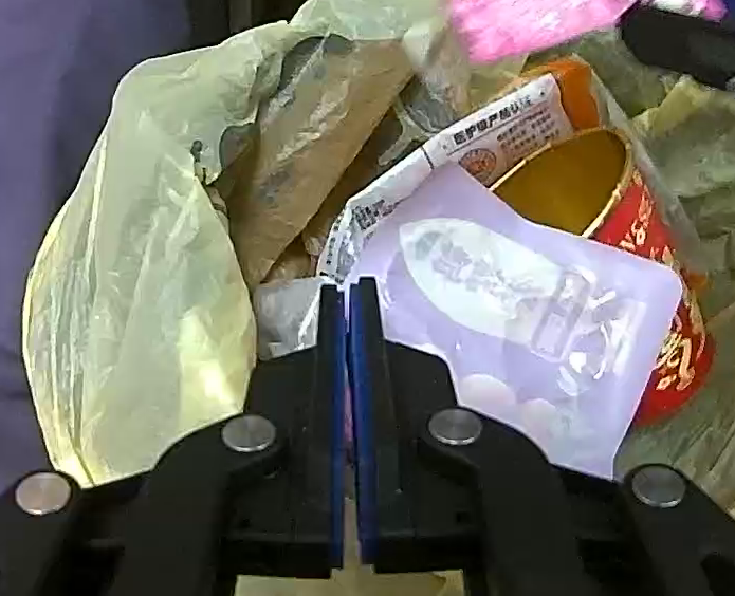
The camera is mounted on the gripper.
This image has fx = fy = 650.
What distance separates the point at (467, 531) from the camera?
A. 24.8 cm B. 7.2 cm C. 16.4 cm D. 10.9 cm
B
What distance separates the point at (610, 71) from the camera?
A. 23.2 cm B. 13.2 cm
A
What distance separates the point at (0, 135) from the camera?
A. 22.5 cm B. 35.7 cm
A
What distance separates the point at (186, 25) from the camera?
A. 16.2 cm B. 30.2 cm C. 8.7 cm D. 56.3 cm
B
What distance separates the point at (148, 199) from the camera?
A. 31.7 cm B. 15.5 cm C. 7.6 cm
B
